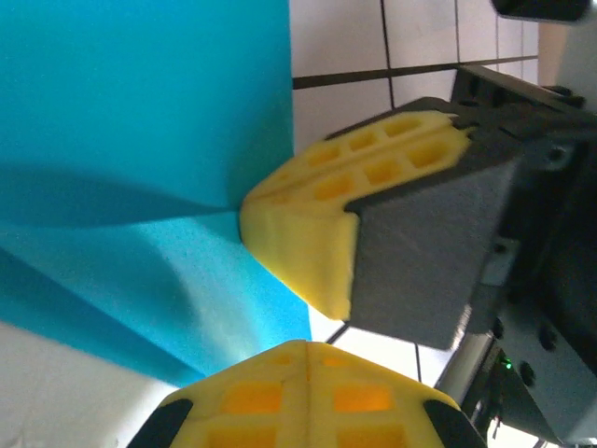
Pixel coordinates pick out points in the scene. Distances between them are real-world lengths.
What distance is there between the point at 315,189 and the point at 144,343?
2.29 inches

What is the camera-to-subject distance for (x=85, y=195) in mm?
79

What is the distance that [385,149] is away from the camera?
10.0 cm

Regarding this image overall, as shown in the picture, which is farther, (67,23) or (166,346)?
(166,346)

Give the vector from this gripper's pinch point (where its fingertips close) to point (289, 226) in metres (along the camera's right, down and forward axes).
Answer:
(-0.003, -0.034, 0.000)

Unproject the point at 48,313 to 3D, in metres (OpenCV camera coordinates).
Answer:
(-0.051, 0.018, 0.075)

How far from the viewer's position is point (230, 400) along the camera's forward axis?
0.07 m

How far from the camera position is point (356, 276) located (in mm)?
90

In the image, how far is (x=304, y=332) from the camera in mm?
138

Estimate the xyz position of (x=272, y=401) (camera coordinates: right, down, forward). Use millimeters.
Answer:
(-5, 33, 70)

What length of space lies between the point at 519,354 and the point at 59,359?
11.7cm

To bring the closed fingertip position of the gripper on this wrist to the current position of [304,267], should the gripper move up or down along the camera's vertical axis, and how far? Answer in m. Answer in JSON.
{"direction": "up", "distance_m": 0.023}

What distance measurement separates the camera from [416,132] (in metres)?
0.10

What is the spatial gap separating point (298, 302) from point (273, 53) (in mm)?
85

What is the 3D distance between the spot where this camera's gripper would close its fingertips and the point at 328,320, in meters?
0.06

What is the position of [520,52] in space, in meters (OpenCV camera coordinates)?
(0.233, -0.180, 0.380)

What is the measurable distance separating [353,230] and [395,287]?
0.069 ft

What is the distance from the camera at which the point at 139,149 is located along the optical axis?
87 mm

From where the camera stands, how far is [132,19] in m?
0.08

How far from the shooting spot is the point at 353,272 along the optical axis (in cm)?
8.9

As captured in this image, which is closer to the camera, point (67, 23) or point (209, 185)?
point (67, 23)

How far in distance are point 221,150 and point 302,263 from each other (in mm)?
39

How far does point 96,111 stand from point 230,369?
0.06 meters

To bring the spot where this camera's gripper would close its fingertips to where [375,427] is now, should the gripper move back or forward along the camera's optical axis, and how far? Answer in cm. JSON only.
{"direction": "back", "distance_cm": 3.5}
